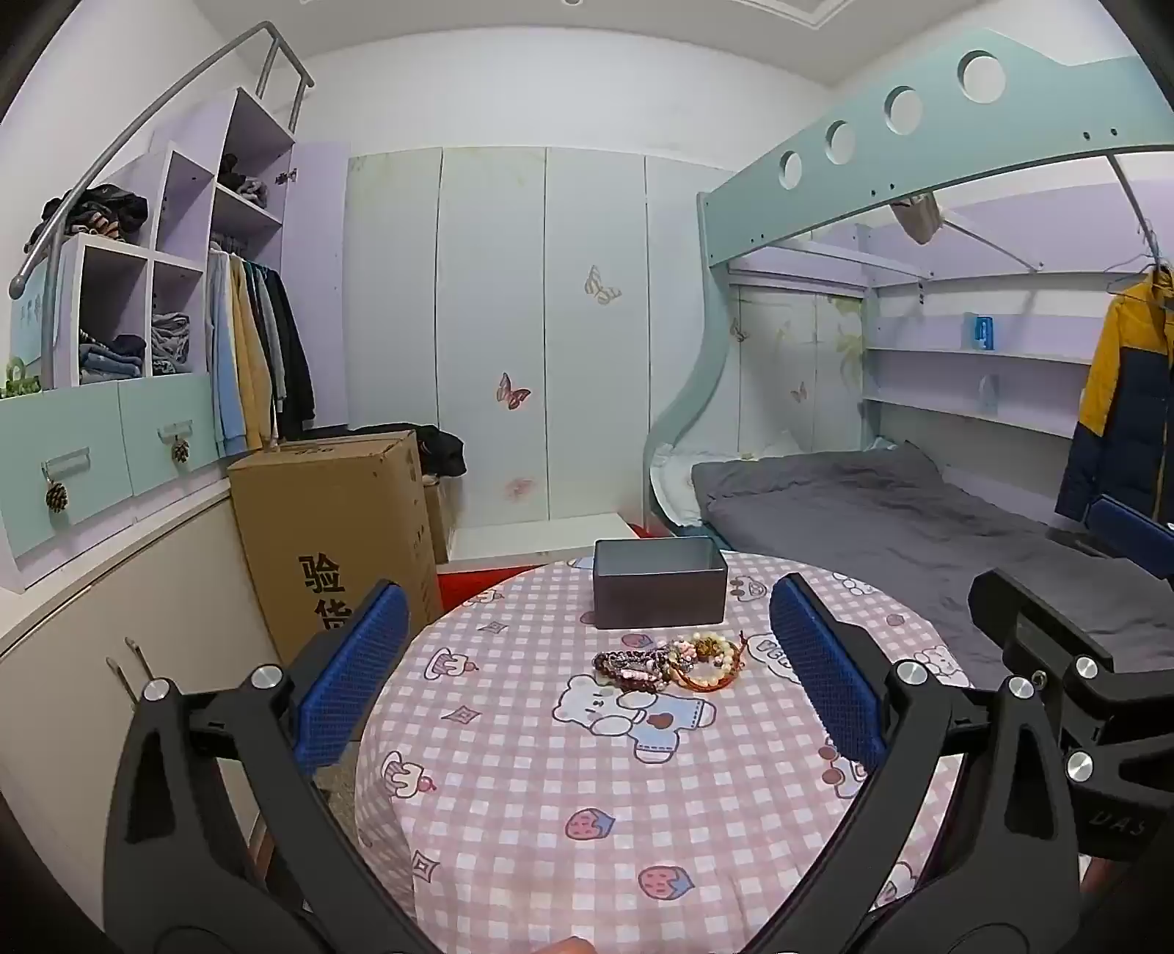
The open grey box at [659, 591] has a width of 14 cm.
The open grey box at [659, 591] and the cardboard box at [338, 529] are 76 cm apart.
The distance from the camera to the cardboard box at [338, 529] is 88 cm.
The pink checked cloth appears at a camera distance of 23 cm.
